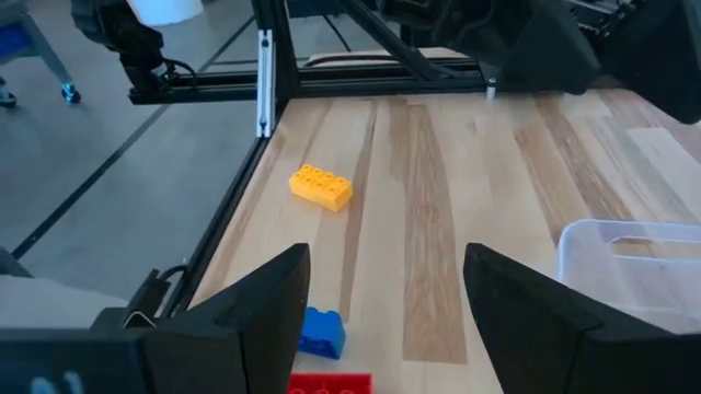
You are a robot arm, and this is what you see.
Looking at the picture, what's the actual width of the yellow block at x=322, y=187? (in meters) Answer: 0.036 m
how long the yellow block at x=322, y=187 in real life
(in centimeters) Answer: 6.8 cm
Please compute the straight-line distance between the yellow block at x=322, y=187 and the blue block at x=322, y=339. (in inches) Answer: 6.6 in
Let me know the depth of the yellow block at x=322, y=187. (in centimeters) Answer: 37.2 cm
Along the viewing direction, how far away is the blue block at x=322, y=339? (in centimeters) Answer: 24.5 cm
